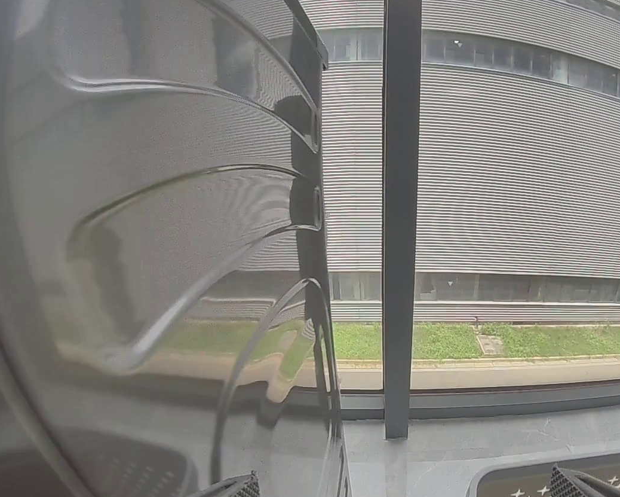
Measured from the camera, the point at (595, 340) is 69.9 centimetres away.
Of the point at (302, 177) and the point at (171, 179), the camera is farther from the point at (302, 177).
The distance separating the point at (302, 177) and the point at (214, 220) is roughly 16.1 centimetres.
